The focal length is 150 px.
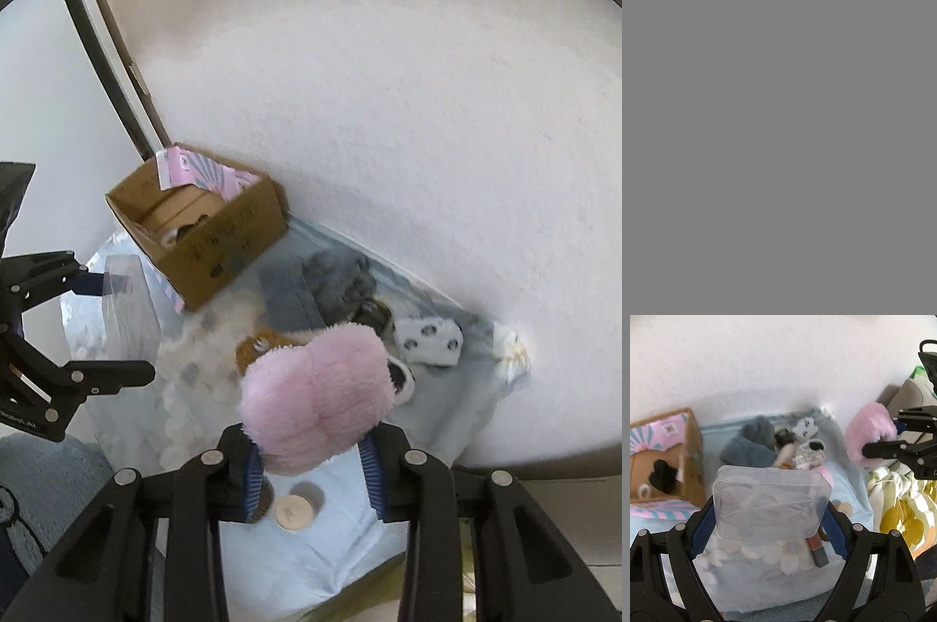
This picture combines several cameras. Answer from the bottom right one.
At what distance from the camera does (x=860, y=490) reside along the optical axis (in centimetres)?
30.3

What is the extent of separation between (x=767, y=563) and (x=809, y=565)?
7.8 centimetres

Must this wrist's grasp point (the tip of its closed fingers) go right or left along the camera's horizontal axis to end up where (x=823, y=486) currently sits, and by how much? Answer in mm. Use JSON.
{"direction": "right", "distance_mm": 41}

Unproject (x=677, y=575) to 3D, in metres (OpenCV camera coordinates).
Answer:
(-0.043, 0.046, 0.036)

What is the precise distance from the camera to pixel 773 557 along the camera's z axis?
0.772ft

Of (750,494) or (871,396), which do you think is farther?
(871,396)

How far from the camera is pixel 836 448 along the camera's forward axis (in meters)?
0.355

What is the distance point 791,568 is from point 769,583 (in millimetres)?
52

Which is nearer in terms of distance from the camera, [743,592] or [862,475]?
[743,592]

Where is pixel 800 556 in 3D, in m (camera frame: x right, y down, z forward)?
(0.037, 0.166, 0.237)

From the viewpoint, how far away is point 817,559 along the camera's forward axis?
0.232 metres

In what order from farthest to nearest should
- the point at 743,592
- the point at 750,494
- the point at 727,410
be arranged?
the point at 727,410
the point at 743,592
the point at 750,494

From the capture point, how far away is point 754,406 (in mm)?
321

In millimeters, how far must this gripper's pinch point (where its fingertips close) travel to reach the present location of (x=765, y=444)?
200

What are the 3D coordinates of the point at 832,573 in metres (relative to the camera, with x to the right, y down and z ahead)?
(0.103, 0.205, 0.220)

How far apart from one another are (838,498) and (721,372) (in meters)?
0.345

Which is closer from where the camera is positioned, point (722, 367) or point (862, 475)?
point (722, 367)

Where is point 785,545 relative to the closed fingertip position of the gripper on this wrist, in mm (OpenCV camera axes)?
(19, 110, 117)

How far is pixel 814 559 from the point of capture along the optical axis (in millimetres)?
234

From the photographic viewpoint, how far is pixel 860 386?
1.086ft

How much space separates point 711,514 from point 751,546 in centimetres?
19.5

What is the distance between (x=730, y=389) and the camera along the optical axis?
249 millimetres

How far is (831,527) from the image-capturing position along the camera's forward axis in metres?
0.089

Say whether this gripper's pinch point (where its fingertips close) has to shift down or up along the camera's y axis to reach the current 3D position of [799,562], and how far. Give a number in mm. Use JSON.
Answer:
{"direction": "down", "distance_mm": 139}

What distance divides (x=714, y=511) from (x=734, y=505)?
0.016 meters

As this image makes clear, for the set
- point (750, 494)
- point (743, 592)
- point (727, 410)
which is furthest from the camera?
point (727, 410)

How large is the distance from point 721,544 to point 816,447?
0.287m
